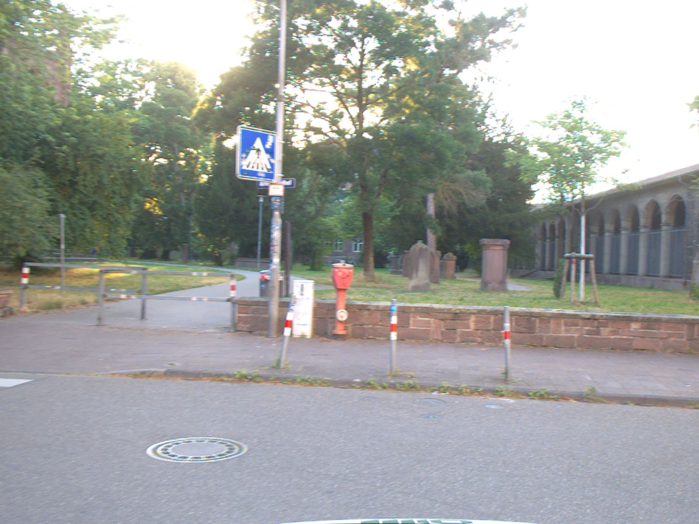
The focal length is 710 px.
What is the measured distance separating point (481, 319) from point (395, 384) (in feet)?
11.8

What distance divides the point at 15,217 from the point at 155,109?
2365 inches

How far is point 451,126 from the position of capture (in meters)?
33.3

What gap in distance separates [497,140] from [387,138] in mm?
25744

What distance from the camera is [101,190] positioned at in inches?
963

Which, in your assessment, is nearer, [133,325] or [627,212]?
[133,325]

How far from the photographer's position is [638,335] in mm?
11732

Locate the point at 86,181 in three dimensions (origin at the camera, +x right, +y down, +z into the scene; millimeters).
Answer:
(-8786, -2561, 23959)

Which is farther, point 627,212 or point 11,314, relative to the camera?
point 627,212

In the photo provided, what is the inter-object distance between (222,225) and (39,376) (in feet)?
147

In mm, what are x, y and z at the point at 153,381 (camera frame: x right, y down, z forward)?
(-2467, 1444, 9043)

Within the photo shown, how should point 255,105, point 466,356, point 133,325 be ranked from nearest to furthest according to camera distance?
point 466,356 → point 133,325 → point 255,105

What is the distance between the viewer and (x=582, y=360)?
424 inches

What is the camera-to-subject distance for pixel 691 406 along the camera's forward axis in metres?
8.39

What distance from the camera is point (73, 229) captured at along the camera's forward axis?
2328 cm

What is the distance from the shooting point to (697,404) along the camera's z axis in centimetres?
838

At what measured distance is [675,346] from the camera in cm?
1165

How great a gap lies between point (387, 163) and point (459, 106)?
17.2ft

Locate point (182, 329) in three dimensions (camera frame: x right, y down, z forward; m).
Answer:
(-3.05, 1.19, 13.10)

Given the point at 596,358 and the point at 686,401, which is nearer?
the point at 686,401

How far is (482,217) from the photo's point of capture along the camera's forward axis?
47.3m

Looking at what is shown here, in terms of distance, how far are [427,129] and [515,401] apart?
19.9 metres

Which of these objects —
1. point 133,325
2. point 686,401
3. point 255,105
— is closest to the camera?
point 686,401
